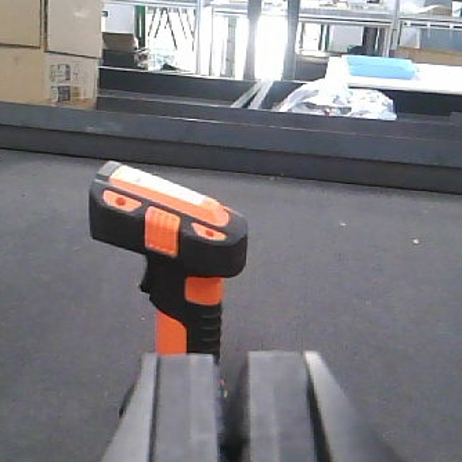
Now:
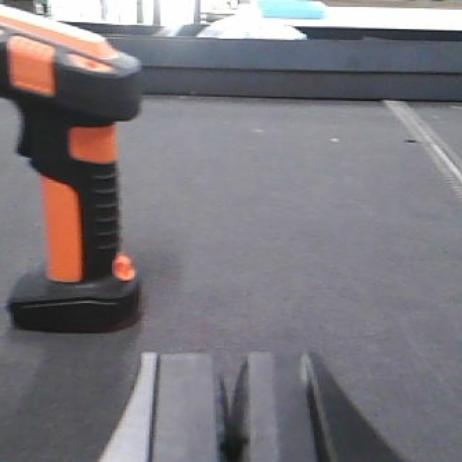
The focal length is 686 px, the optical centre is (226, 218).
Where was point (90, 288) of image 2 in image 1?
hidden
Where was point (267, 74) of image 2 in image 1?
[355, 162]
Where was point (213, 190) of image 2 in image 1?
[299, 292]
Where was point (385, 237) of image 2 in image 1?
[458, 362]
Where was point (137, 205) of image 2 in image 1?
[229, 304]
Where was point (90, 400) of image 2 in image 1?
out of view
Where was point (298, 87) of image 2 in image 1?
[383, 176]
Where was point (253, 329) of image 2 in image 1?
hidden
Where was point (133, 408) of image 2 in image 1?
on the gripper
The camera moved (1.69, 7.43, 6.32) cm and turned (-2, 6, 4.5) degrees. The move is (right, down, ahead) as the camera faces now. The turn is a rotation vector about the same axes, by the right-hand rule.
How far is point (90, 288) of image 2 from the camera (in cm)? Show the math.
Same point in image 1: hidden, so can't triangulate
Depth ~ 40.2 cm
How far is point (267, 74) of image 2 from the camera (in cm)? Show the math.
Same point in image 1: (355, 162)
Lens distortion: small
Corrected for the turn = (355, 162) rotated by (2, -6, -4.5) degrees = (277, 132)
Parallax in y = 132 - 74 = 58 px
Pixels from centre = 132 - 218 = -86 px
Depth = (focal length * move down - pixels from centre * move ahead) / parallax = (686 * 7.43 - (-86) * 6.32) / 58 = (5096.98 - (-543.52)) / 58 = 5640.5 / 58 = 97.2 cm
